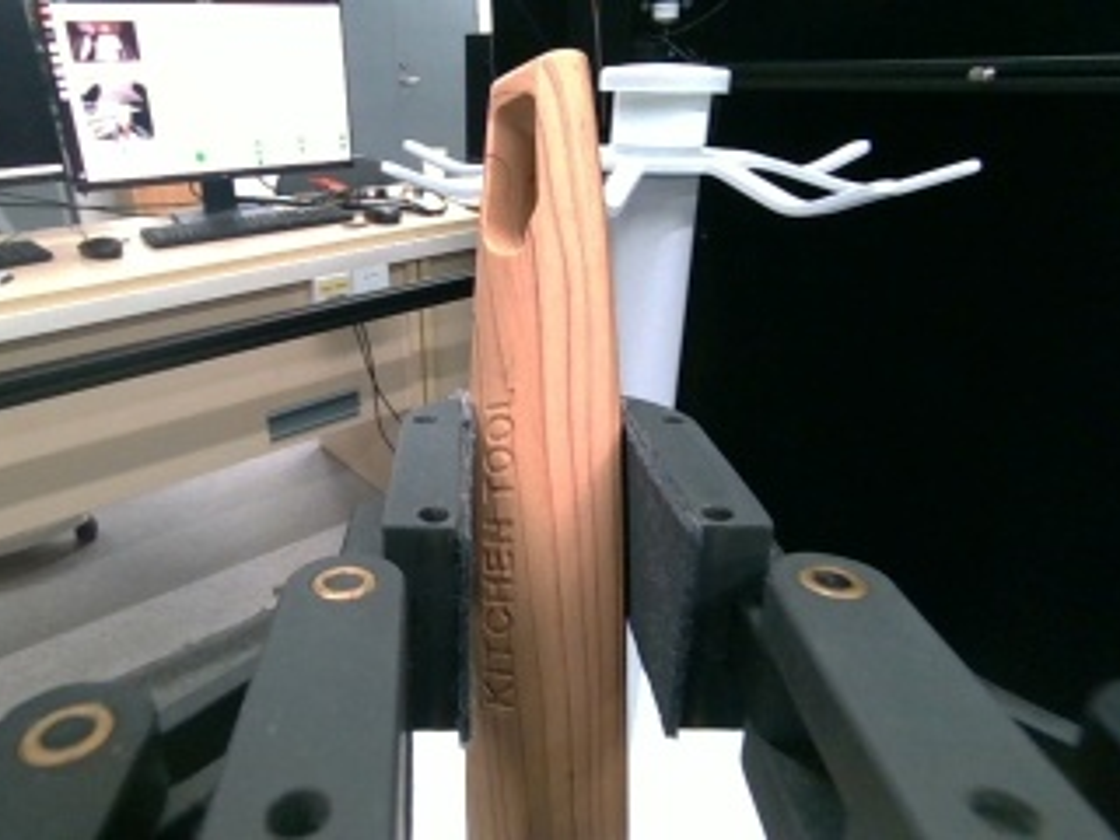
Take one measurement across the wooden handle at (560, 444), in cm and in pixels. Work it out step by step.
Real span ≈ 1.7 cm
Endpoints: (477, 444), (617, 444)
Apparent span = 617 − 477 = 140 px
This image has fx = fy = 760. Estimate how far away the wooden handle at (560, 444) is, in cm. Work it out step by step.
Distance = focal length × real span ÷ apparent span = 760 × 1.7 ÷ 140 = 9.2 cm
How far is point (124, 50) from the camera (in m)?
1.520
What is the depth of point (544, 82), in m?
0.094
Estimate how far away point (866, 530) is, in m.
1.222
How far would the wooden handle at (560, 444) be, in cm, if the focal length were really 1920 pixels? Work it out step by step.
Distance = focal length × real span ÷ apparent span = 1920 × 1.7 ÷ 140 = 23.3 cm
